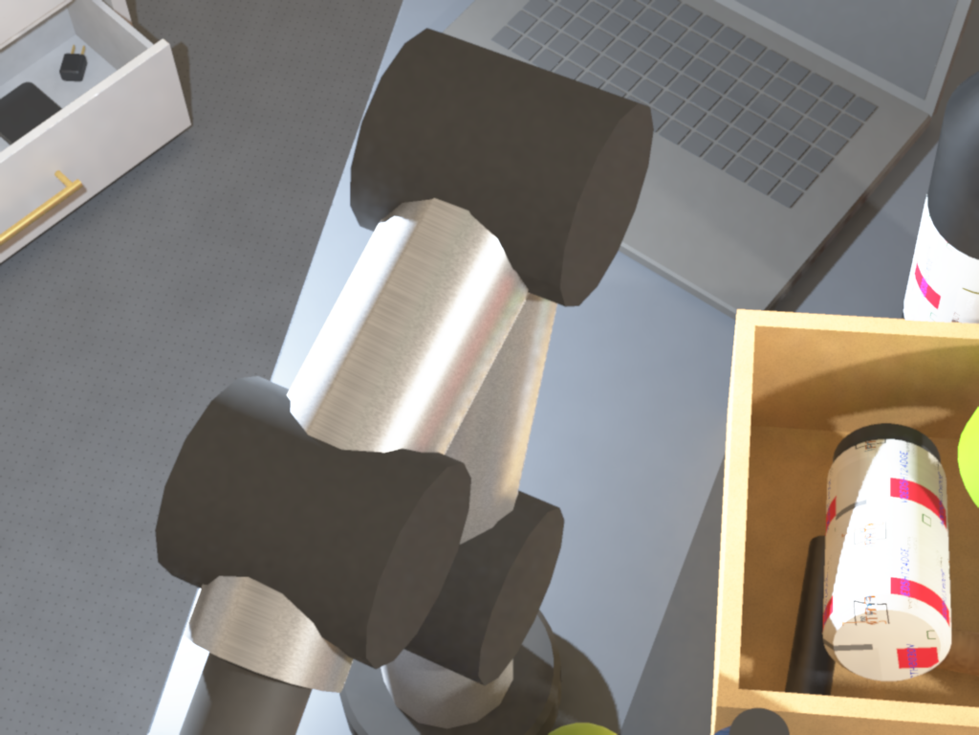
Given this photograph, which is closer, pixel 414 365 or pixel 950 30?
pixel 414 365

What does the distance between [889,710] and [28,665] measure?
1.23 metres

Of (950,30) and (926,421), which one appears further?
(950,30)

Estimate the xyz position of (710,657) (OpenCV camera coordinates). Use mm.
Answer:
(135, 177, 1264)

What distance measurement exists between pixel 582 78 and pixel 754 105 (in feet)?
0.41

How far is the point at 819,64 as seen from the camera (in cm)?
149.8

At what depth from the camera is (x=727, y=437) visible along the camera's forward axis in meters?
1.33

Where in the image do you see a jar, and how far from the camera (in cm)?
(886, 554), 117.4 cm

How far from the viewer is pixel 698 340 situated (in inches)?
54.69

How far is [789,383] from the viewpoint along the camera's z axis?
1.30m

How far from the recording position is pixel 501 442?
3.380ft

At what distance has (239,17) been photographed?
8.499 feet

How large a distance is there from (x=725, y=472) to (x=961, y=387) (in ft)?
0.51

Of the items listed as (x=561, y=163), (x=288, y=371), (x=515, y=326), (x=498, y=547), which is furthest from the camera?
(x=288, y=371)

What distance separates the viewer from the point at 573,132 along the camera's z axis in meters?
0.93

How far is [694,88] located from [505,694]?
0.50 m

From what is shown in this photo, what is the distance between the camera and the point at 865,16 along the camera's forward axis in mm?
1458

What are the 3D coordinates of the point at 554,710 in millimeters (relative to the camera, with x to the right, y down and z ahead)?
(38, 203, 1226)
